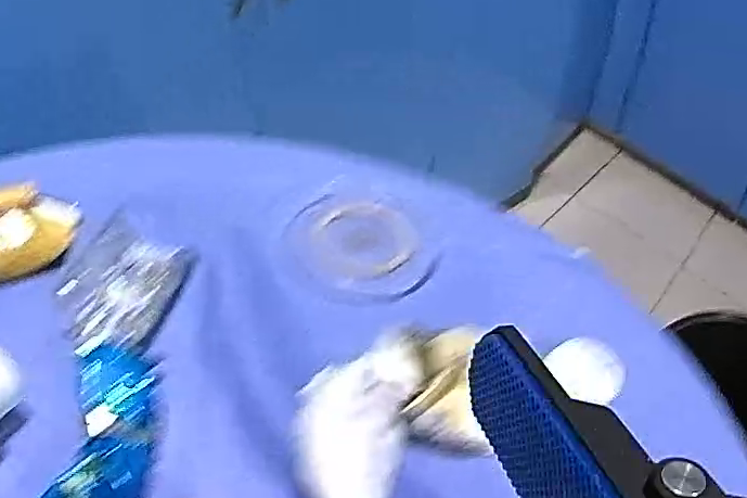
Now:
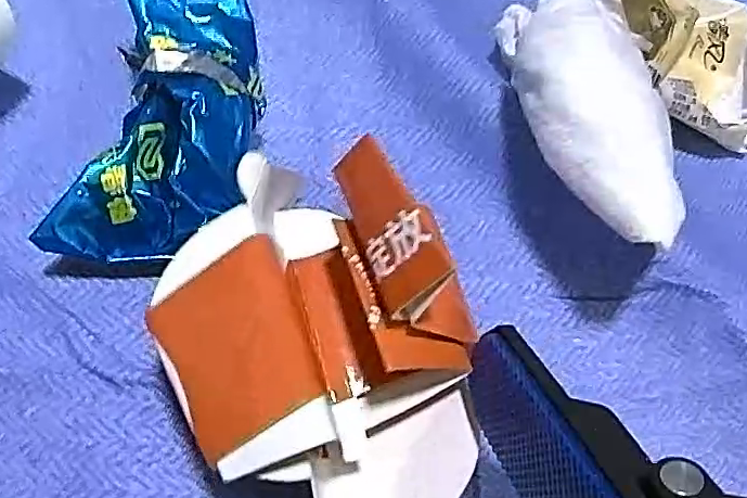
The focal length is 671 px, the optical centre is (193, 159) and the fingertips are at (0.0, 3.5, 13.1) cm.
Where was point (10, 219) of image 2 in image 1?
[19, 493]
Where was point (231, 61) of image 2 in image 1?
[134, 428]
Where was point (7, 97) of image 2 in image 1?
[18, 420]
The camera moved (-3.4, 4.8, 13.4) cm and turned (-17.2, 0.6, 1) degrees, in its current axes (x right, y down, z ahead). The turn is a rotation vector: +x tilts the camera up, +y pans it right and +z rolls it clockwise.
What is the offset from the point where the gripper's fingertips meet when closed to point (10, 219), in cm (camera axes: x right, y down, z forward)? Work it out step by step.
Same point in image 1: (19, 493)
Lens distortion: too large to triangulate
Depth ~ 14.9 cm
Right of the camera ~ -4.2 cm
Down from the camera ~ 1.4 cm
From the fingertips = (right, down, depth) - fingertips = (-4.2, 1.4, 14.9) - (0.0, 3.5, 13.1) = (-4.2, -2.1, 1.8) cm
Between the fingers? no
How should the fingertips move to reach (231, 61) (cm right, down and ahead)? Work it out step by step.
Same point in image 1: (134, 428)
Lens distortion: too large to triangulate
Depth ~ 14.0 cm
Right of the camera = (x - centre x) * depth / focal length = (231 - 193) * 14.0 / 671 = 0.8 cm
Down from the camera = (y - centre y) * depth / focal length = (61 - 159) * 14.0 / 671 = -2.0 cm
From the fingertips = (right, down, depth) - fingertips = (0.8, -2.0, 14.0) - (0.0, 3.5, 13.1) = (0.8, -5.5, 0.9) cm
Between the fingers? no
